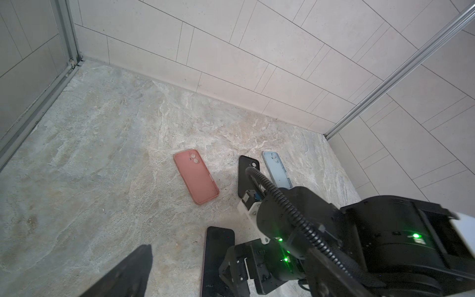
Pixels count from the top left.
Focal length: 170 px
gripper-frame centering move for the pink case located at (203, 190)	6.3 cm to the left, 17.8 cm down
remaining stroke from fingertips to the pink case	29.5 cm
